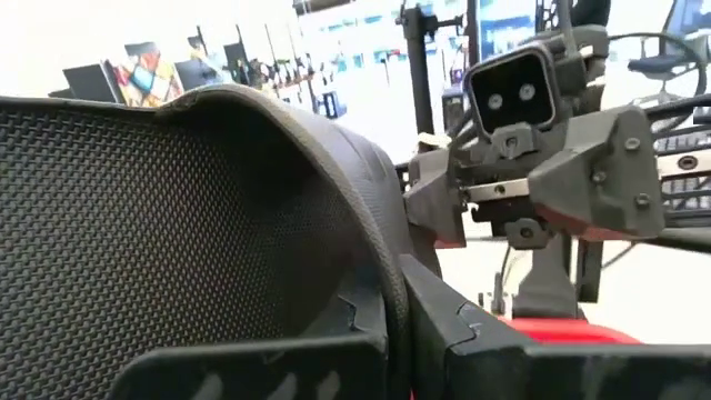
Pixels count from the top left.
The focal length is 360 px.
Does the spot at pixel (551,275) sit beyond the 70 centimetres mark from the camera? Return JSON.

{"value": false}

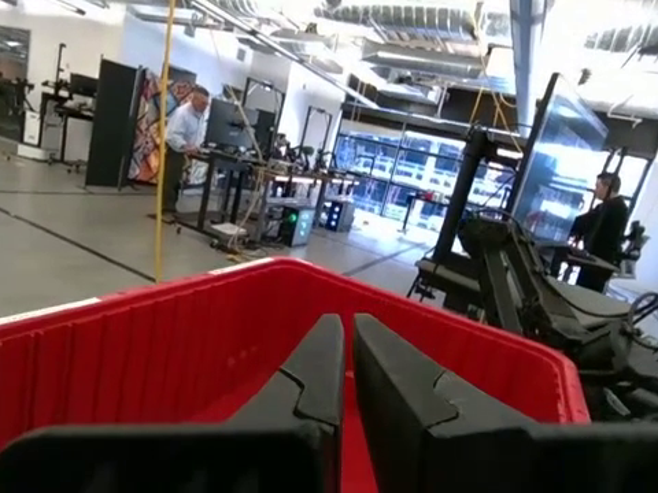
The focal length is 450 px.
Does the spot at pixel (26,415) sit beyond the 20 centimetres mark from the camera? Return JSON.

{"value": true}

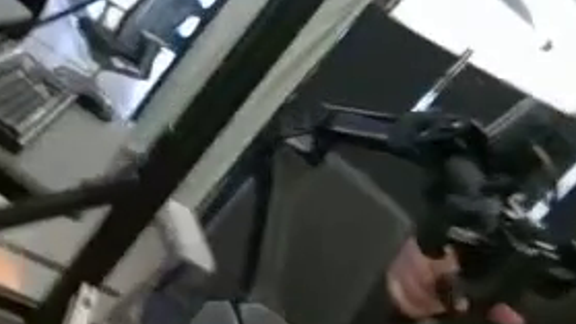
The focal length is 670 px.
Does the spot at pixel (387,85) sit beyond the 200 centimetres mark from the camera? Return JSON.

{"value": true}

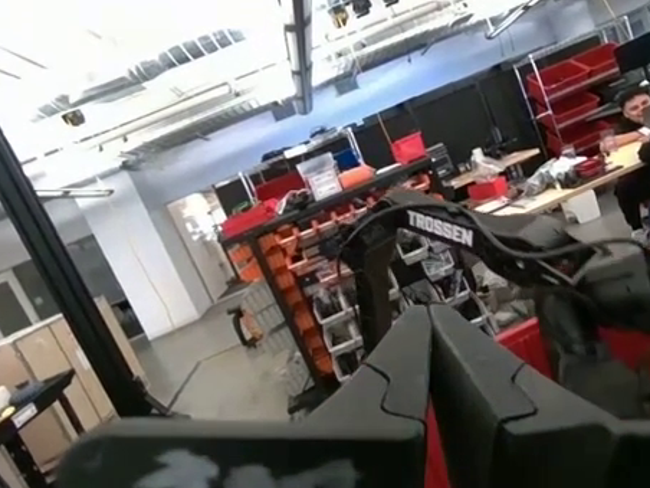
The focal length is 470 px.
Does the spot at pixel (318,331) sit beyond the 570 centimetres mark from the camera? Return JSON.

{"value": false}

